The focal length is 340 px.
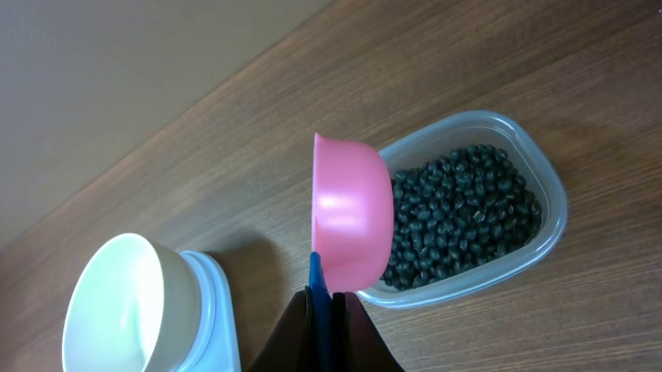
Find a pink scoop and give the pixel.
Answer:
(352,211)

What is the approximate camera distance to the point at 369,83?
39.1 cm

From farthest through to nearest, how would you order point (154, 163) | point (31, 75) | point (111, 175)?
1. point (111, 175)
2. point (154, 163)
3. point (31, 75)

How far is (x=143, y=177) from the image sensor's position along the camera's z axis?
571 mm

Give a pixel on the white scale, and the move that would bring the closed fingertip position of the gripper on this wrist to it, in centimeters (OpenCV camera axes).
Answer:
(212,309), offset (-12.5, 10.1, 27.0)

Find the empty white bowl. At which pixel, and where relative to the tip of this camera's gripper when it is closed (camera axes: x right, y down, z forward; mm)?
(114, 300), offset (-260, 105, 311)

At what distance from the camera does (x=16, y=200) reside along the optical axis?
655 millimetres

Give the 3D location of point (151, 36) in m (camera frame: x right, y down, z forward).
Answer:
(-0.235, -0.199, 0.445)

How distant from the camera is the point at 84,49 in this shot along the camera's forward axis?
43.7 centimetres

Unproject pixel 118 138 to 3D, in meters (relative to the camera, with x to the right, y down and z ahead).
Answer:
(-0.368, -0.082, 0.586)

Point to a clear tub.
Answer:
(538, 223)

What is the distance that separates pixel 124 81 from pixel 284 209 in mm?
323

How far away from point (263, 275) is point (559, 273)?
0.935 feet

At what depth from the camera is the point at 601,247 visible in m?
0.243

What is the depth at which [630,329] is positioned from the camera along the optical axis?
0.224 metres

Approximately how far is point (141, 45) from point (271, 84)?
181 millimetres

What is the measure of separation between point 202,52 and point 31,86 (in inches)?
9.33

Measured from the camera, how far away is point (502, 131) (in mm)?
239

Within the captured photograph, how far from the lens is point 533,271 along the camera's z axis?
10.21 inches

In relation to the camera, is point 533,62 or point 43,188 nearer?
point 533,62

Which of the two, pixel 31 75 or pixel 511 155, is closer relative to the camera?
pixel 511 155
